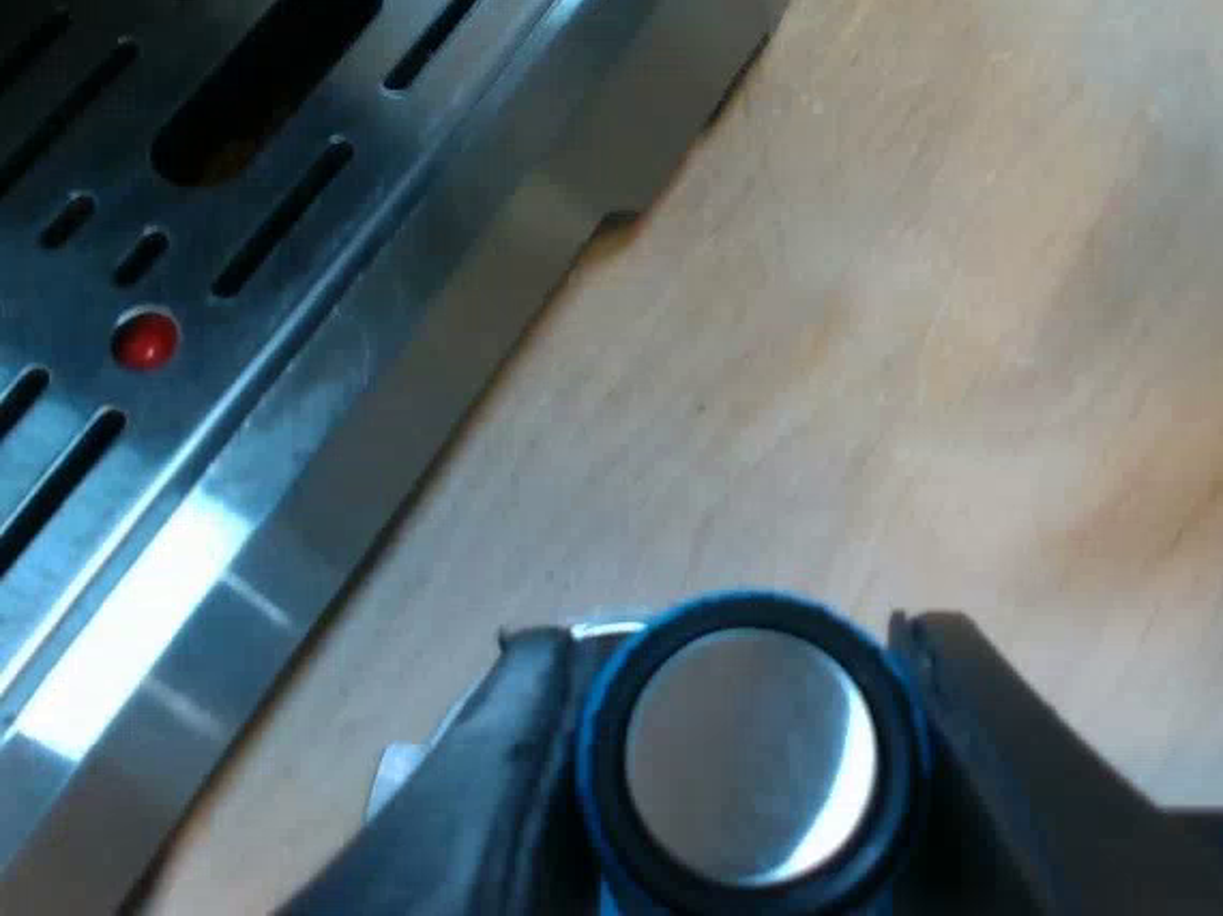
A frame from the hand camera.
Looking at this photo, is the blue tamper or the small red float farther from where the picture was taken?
the small red float
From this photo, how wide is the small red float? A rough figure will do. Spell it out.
one centimetre
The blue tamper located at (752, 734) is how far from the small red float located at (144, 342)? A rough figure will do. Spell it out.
sixteen centimetres
